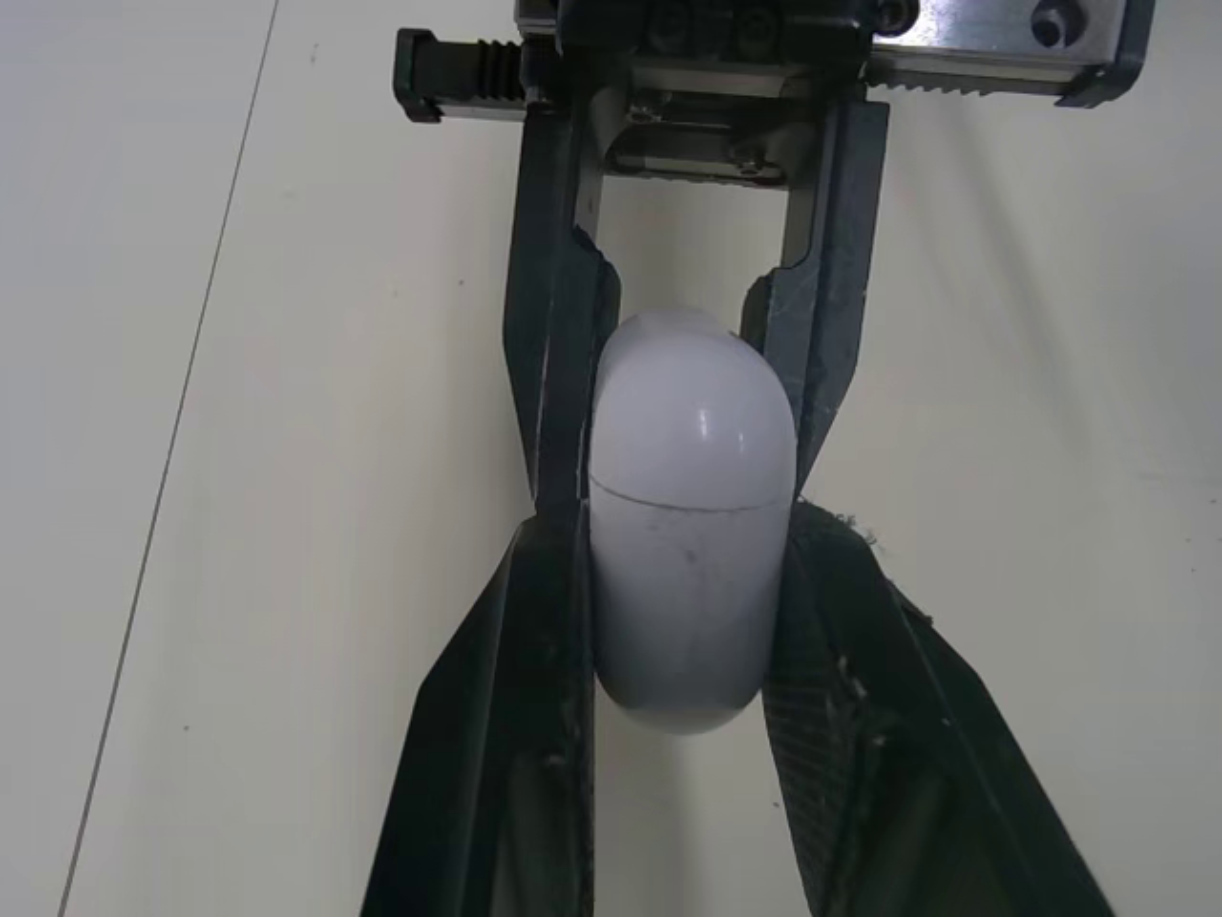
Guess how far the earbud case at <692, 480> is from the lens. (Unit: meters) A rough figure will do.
Close to 0.07 meters.
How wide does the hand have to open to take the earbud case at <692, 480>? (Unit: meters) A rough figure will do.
Close to 0.02 meters.
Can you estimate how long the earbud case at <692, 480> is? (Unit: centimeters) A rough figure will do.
around 5 centimeters
